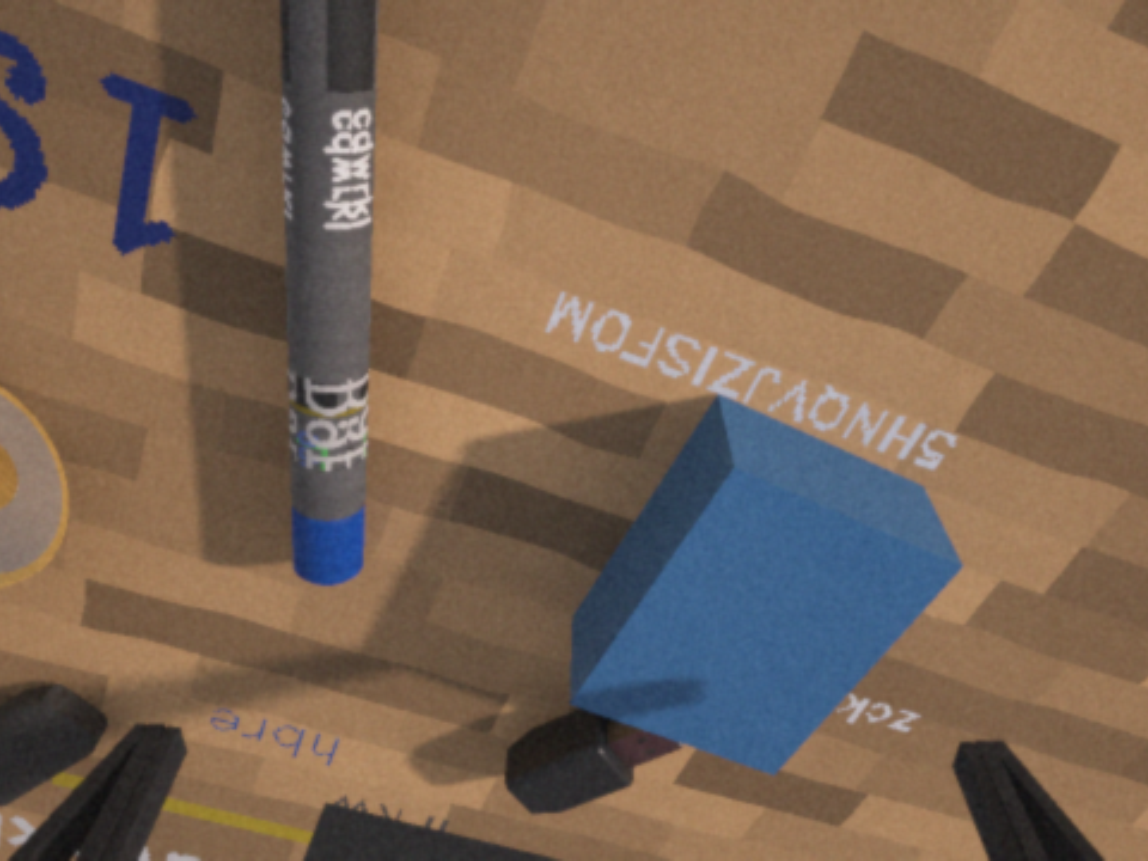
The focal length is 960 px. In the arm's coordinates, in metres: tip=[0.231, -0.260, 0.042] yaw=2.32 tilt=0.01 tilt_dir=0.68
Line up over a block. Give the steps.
Block: at (756, 589)
Where the gripper would land: (577, 555)
Offset right in the image: about 0.026 m
Offset up in the image: about 0.011 m, ignoring height (the point only appears below the landing spot because of the viewpoint)
Image right, in the arm's axes = (cos(yaw), sin(yaw)) = (cos(2.32), sin(2.32)) = (-0.681, 0.732)
Image up, in the arm's axes = (-sin(yaw), cos(yaw)) = (-0.732, -0.681)
Move = offset right * image right + offset up * image up = 0.026 * (-0.681, 0.732) + 0.011 * (-0.732, -0.681) = (-0.026, 0.012) m
Target = tip + move = (0.231, -0.260) + (-0.026, 0.012) = (0.205, -0.248) m
Length of the move = sqrt((-0.026)^2 + 0.012^2) = 0.029 m
Already lined up (within 0.02 m)? 0.029 >= 0.02, so no
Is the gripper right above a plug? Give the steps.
Plug: at (577, 761)
Where the gripper would land: (577, 555)
Offset right in the image: about 0.001 m
Offset up in the image: about -0.037 m
Image right, in the arm's axes = (cos(yaw), sin(yaw)) = (cos(2.32), sin(2.32)) = (-0.681, 0.732)
Image up, in the arm's axes = (-sin(yaw), cos(yaw)) = (-0.732, -0.681)
Move = offset right * image right + offset up * image up = 0.001 * (-0.681, 0.732) + (-0.037) * (-0.732, -0.681) = (0.026, 0.026) m
Target = tip + move = (0.231, -0.260) + (0.026, 0.026) = (0.257, -0.234) m
Length of the move = sqrt(0.026^2 + 0.026^2) = 0.037 m
Lined up (within 0.02 m)? 0.037 >= 0.02, so no
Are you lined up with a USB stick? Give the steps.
USB stick: at (10, 752)
Where the gripper would land: (577, 555)
Offset right in the image: about -0.107 m
Offset up in the image: about -0.044 m
Image right, in the arm's axes = (cos(yaw), sin(yaw)) = (cos(2.32), sin(2.32)) = (-0.681, 0.732)
Image up, in the arm's axes = (-sin(yaw), cos(yaw)) = (-0.732, -0.681)
Move = offset right * image right + offset up * image up = -0.107 * (-0.681, 0.732) + (-0.044) * (-0.732, -0.681) = (0.105, -0.048) m
Target = tip + move = (0.231, -0.260) + (0.105, -0.048) = (0.336, -0.308) m
Length of the move = sqrt(0.105^2 + (-0.048)^2) = 0.115 m
Lined up (within 0.02 m)? 0.115 >= 0.02, so no
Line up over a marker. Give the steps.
Marker: at (328, 273)
Where the gripper would land: (577, 555)
Offset right in the image: about -0.034 m
Offset up in the image: about 0.056 m
Image right, in the arm's axes = (cos(yaw), sin(yaw)) = (cos(2.32), sin(2.32)) = (-0.681, 0.732)
Image up, in the arm's axes = (-sin(yaw), cos(yaw)) = (-0.732, -0.681)
Move = offset right * image right + offset up * image up = -0.034 * (-0.681, 0.732) + 0.056 * (-0.732, -0.681) = (-0.018, -0.063) m
Target = tip + move = (0.231, -0.260) + (-0.018, -0.063) = (0.213, -0.323) m
Length of the move = sqrt((-0.018)^2 + (-0.063)^2) = 0.066 m
Already lined up (within 0.02 m)? 0.066 >= 0.02, so no
